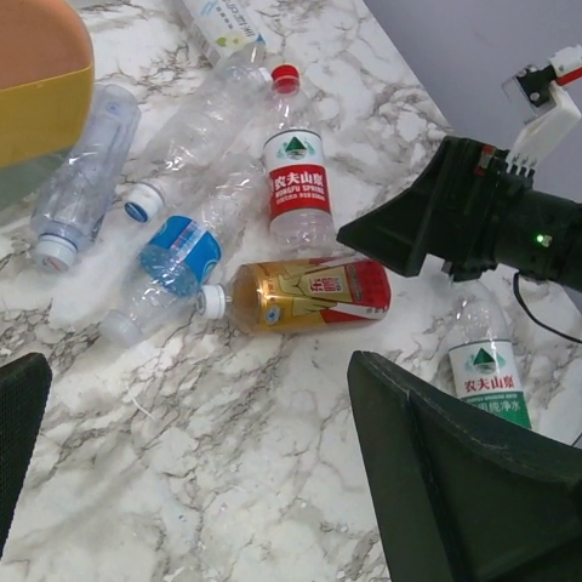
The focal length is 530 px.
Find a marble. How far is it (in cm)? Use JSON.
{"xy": [194, 479], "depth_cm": 44.5}
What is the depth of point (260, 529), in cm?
45.1
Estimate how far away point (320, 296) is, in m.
0.472
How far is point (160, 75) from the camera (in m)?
0.573
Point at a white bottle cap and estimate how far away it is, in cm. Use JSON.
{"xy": [56, 249], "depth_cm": 42.2}
